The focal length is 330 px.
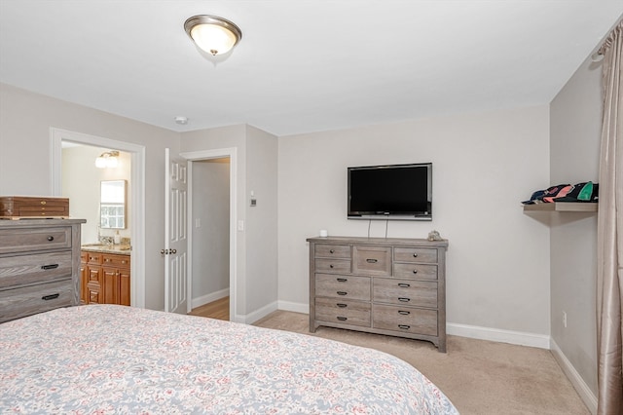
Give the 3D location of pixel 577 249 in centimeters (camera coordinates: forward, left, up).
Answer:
(255, -205, -33)

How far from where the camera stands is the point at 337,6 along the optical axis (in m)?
1.73

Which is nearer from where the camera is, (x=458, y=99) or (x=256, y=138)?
(x=458, y=99)

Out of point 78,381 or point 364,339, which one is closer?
point 78,381

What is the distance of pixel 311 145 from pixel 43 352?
11.7 ft

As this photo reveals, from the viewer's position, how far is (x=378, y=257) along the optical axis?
3.55m

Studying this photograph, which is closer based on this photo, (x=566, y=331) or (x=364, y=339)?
(x=566, y=331)

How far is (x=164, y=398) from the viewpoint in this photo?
41.5 inches

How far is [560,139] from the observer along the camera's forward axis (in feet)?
9.78

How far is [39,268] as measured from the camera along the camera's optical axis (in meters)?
2.54

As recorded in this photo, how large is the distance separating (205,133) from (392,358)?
3.66m

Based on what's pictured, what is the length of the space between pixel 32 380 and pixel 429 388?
143cm

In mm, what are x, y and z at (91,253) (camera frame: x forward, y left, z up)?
(4418, 2936, -616)

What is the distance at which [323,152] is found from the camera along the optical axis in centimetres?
438

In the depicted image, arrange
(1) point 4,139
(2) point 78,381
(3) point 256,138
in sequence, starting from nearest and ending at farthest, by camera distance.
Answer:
(2) point 78,381 → (1) point 4,139 → (3) point 256,138

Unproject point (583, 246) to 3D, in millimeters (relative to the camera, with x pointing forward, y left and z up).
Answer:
(2430, -1992, -289)

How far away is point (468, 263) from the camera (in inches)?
142

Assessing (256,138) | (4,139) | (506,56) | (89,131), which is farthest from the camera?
(256,138)

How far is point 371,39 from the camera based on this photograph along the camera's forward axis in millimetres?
2066

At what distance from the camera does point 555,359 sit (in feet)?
9.98

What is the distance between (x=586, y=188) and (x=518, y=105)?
162cm

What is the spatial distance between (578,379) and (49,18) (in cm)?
422

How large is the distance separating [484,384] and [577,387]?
65 centimetres
